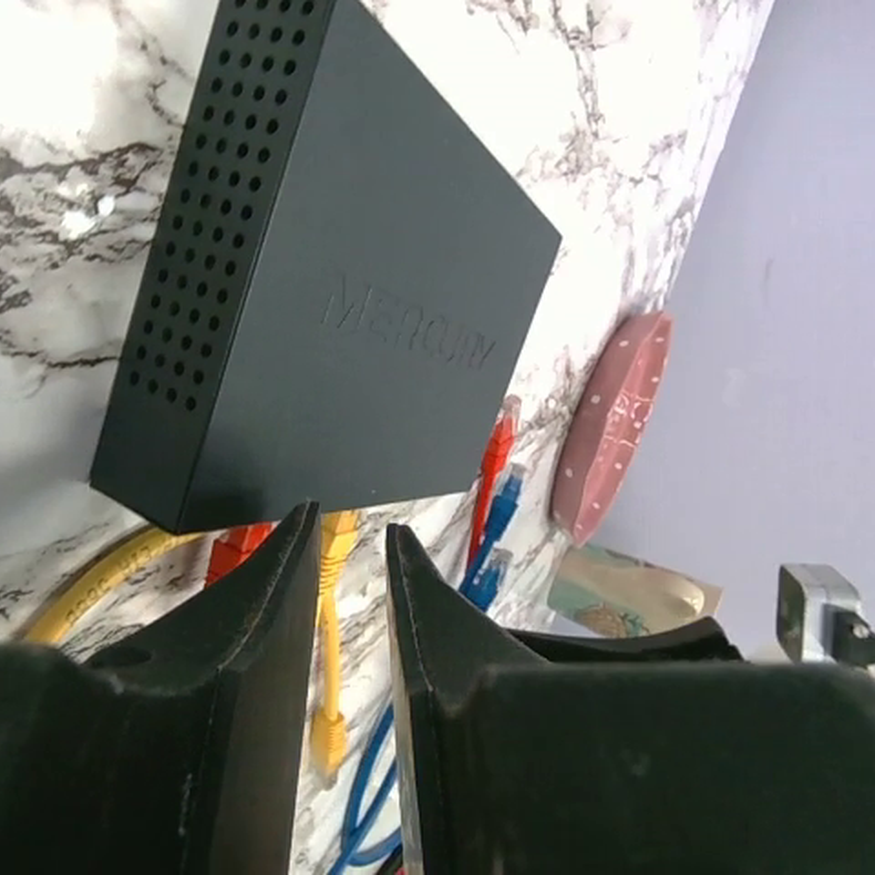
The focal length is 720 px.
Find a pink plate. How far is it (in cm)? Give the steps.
Pixel: (595, 442)
Edges: (567, 529), (653, 314)
Apparent size = √((653 − 567)² + (529 − 314)²) = 232 px
Physical size ≈ 16.8 cm
Distance = focal length × physical size ÷ apparent size = 720 × 16.8 ÷ 232 = 52.1 cm
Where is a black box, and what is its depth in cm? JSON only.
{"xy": [349, 265], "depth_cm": 14.7}
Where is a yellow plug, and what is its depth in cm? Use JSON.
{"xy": [339, 527], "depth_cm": 20.8}
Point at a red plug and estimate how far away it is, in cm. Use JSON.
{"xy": [226, 547], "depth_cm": 17.6}
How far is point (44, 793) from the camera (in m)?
0.033
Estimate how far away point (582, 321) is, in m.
0.423
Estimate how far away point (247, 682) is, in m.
0.070
